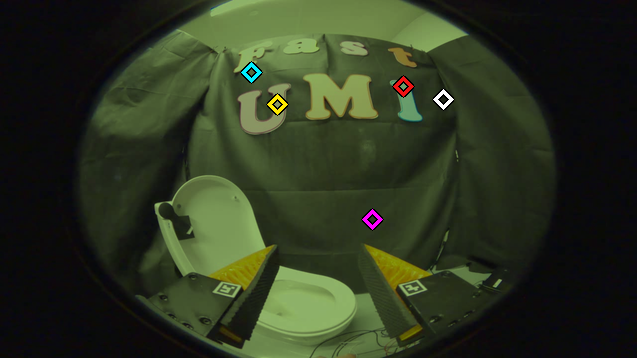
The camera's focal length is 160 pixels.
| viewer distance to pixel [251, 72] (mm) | 670 |
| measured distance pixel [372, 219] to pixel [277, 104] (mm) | 794 |
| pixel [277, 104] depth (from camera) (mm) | 684 |
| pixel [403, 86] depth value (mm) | 660 |
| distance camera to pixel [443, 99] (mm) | 675 |
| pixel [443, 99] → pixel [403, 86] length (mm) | 325 |
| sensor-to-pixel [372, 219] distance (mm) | 742 |
